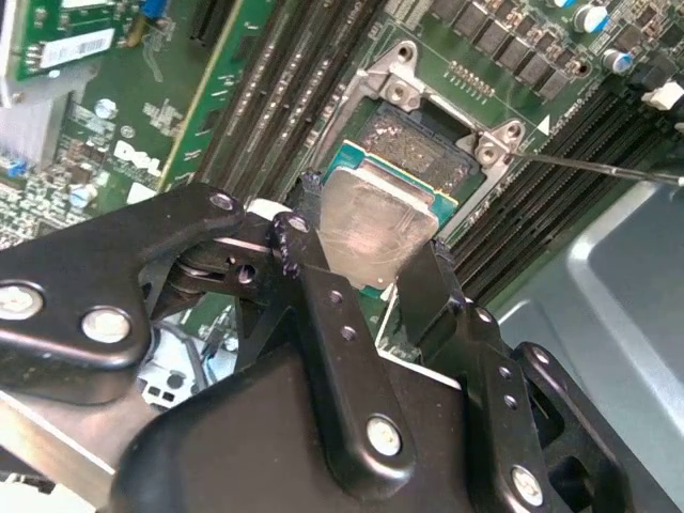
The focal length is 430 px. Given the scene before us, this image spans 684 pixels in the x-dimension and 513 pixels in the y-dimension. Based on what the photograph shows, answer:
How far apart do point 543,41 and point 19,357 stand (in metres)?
0.180

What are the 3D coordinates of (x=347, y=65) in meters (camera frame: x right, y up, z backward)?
(0.003, 0.073, -0.163)

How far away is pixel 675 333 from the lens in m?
0.150

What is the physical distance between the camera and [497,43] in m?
0.152

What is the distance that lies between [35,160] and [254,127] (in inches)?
3.73

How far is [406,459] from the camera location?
0.198ft

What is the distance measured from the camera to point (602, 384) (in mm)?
162

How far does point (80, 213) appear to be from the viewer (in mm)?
204

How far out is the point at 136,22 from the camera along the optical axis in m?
0.146

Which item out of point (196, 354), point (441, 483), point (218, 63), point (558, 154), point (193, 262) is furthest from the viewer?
point (196, 354)

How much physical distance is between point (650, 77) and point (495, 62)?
0.052 m

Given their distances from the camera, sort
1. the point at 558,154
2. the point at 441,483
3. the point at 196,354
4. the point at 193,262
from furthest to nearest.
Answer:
the point at 196,354, the point at 558,154, the point at 193,262, the point at 441,483

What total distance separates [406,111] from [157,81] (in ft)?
0.330

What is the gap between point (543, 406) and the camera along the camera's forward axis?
103 millimetres

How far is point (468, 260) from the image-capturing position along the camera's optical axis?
0.211m

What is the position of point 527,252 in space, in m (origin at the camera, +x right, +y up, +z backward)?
(0.092, 0.001, -0.207)

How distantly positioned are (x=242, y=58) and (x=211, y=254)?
0.283 feet

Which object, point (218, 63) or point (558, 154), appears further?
point (558, 154)

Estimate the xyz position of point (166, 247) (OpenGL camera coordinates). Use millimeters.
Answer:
(-33, 1, -81)

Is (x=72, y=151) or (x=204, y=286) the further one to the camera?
(x=72, y=151)

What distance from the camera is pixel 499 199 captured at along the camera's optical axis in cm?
19.2
